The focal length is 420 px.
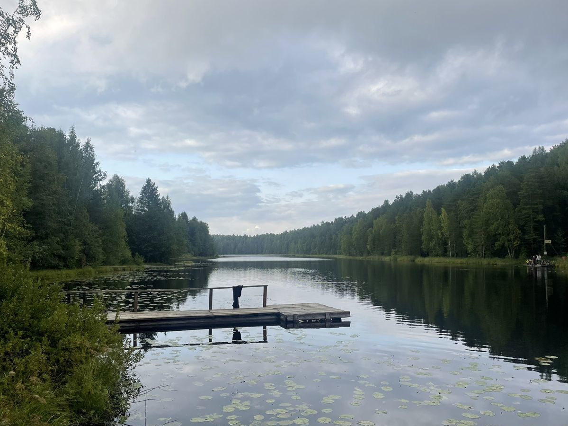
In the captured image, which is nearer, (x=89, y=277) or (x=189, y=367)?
(x=189, y=367)

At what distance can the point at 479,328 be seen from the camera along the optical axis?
18.2 meters

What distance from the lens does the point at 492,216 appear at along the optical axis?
76.2 meters

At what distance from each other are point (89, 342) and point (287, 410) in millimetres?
4996

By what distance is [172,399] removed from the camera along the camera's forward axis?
31.4ft

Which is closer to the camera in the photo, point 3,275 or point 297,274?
point 3,275

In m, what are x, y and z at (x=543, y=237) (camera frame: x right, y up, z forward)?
(44.53, -4.19, 71.29)

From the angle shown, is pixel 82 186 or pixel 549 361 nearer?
pixel 549 361

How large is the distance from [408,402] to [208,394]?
4.57 metres

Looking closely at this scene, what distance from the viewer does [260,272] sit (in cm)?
6423

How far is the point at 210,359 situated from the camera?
13.2m

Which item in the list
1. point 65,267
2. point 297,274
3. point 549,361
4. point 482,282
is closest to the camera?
point 549,361

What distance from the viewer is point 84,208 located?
50657 mm

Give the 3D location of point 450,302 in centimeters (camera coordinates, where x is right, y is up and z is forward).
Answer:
(1060, -569, 2650)

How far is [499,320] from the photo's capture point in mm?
19878

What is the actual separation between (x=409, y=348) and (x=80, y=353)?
10530 mm

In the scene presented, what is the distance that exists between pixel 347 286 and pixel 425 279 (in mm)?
11228

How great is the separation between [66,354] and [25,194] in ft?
97.5

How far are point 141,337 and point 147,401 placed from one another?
25.2 feet

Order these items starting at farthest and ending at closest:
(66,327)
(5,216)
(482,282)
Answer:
(482,282)
(5,216)
(66,327)

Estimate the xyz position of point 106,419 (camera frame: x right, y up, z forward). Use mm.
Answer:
(-3427, -3997, 8114)

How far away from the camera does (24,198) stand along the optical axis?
3227cm

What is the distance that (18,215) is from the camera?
33.2 meters
